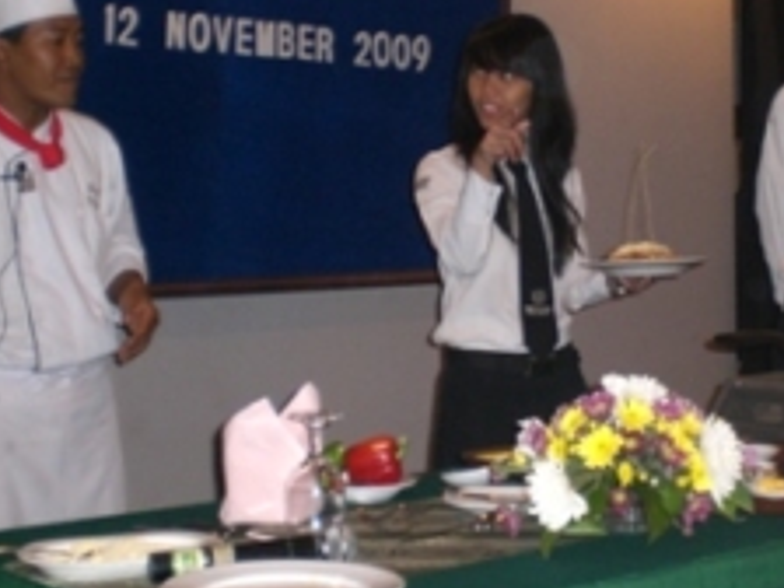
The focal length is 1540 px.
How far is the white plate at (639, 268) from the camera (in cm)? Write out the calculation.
Endpoints: (589, 264), (704, 261)
Physical size ≈ 22.2 cm
Size in the image = √((704 − 589)² + (264 − 261)²) = 115 px
Depth = focal length × physical size ÷ size in the image = 1540 × 22.2 ÷ 115 = 297.3 cm
